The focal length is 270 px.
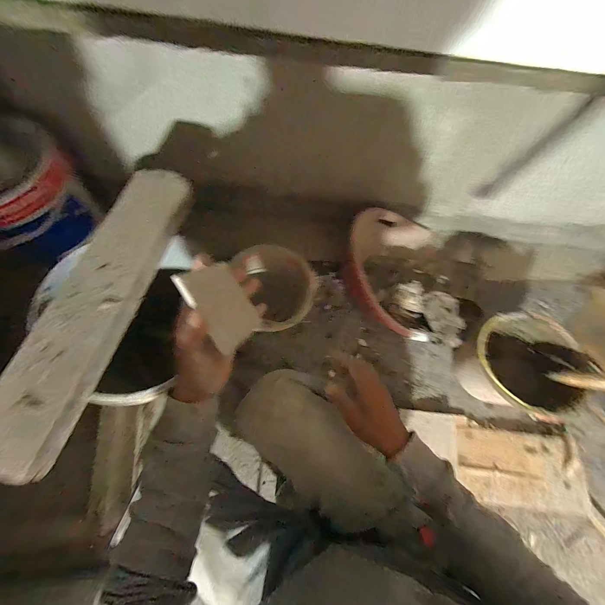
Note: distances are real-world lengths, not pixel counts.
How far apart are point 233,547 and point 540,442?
841 millimetres

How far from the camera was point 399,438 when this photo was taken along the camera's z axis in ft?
1.09

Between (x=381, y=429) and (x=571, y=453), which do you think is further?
(x=571, y=453)

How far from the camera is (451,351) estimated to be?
0.85 m

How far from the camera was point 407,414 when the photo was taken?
78.0cm

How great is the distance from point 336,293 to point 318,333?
14.2cm

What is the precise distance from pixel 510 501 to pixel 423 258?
0.77 meters

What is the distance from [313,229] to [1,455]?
1.00 m

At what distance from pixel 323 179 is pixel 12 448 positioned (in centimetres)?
96.4

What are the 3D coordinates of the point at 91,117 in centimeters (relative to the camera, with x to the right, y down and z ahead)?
(-53.0, -46.5, 66.7)

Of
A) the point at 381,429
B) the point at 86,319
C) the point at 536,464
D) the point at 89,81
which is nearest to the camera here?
the point at 381,429

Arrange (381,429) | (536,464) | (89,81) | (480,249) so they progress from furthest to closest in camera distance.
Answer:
1. (480,249)
2. (536,464)
3. (89,81)
4. (381,429)

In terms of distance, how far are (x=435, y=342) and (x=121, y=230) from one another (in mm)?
806

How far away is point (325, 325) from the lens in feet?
2.84

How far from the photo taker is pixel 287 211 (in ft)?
3.36

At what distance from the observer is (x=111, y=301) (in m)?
0.40

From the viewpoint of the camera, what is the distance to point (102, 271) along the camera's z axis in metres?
0.42

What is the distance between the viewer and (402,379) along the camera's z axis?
0.82 m

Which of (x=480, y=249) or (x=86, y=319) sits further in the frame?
(x=480, y=249)

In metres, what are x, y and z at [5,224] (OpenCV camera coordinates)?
(-0.669, -0.176, 0.600)

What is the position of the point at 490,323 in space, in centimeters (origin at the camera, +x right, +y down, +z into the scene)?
(47.0, 5.3, 66.7)

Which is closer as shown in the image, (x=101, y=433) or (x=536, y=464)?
(x=101, y=433)

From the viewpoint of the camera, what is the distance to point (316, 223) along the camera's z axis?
1067mm
